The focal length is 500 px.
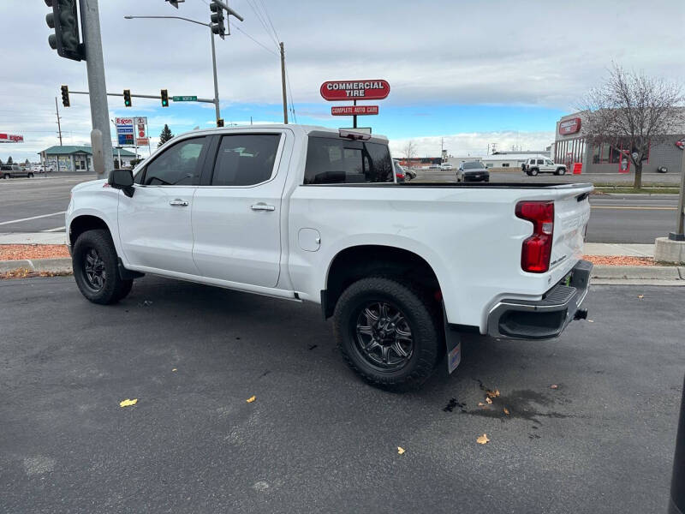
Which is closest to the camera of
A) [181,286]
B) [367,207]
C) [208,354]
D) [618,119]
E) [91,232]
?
[367,207]

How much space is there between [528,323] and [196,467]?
6.94ft

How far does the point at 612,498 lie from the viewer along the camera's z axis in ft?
8.31

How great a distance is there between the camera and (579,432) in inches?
124

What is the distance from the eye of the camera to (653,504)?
2479mm

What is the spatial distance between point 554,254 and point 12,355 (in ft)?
14.8

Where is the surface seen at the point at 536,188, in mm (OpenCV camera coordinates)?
(1195, -425, 3086)

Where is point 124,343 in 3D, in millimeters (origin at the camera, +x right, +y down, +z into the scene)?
(-2029, 809, 4664)

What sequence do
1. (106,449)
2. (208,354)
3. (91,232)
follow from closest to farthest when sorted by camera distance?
(106,449) < (208,354) < (91,232)

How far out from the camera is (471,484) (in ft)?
8.71

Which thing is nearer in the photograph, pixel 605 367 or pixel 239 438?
pixel 239 438

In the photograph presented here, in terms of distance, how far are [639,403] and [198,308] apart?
4.39m

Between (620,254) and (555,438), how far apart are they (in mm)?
6169

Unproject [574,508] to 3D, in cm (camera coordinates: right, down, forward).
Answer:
(114, 124, 246)

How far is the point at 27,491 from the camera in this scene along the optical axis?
259cm

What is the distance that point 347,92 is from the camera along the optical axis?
19.0 m

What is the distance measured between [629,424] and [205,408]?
2.82 meters

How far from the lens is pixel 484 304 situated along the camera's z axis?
315 cm

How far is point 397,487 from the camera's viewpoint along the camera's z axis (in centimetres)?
264

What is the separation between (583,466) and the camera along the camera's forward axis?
2805 millimetres

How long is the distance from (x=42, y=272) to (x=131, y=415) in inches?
211

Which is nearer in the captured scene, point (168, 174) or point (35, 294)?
point (168, 174)

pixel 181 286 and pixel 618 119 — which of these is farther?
pixel 618 119
